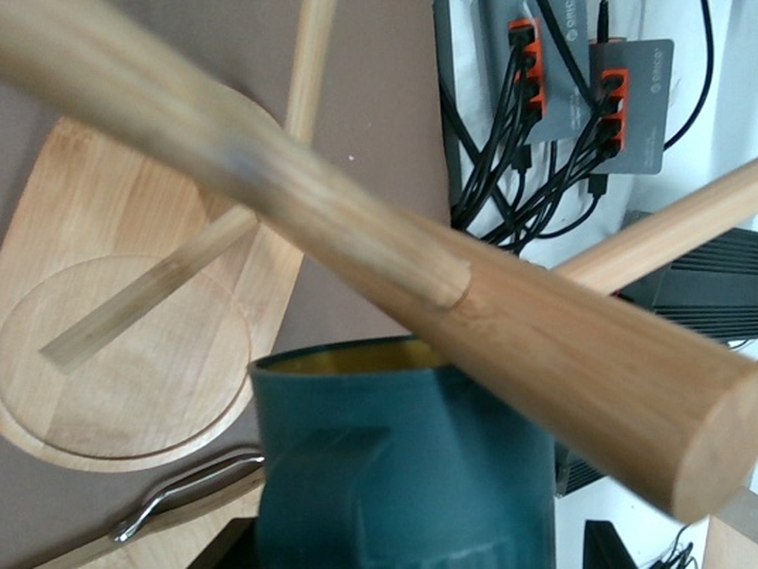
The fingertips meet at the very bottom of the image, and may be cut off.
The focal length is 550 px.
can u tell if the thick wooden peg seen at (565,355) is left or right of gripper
right
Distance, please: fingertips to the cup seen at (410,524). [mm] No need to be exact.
69 mm
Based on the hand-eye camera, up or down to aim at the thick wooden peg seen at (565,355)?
up
